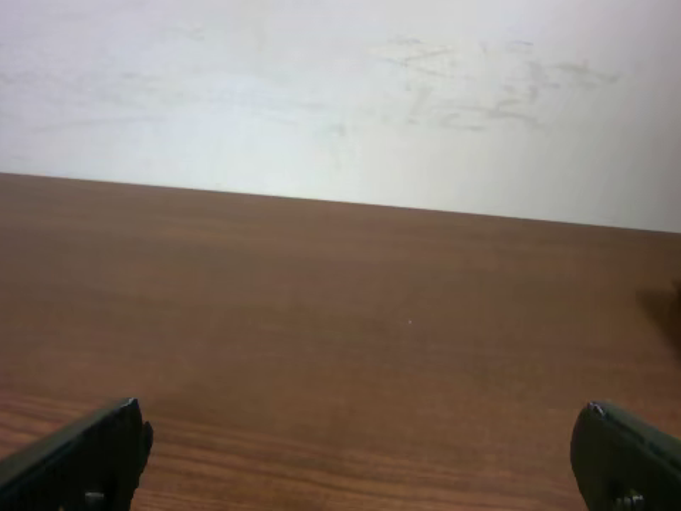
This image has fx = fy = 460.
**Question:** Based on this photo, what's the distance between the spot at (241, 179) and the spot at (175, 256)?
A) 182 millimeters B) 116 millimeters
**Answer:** A)

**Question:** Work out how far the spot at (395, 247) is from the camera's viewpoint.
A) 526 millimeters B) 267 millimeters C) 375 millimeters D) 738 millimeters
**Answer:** A)

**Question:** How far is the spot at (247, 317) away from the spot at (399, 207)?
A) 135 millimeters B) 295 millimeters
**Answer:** B)

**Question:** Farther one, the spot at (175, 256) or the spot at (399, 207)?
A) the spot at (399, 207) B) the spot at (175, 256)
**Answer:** A)

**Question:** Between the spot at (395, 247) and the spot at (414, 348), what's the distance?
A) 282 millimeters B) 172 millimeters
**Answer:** B)

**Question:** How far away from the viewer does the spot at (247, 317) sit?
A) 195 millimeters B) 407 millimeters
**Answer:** B)

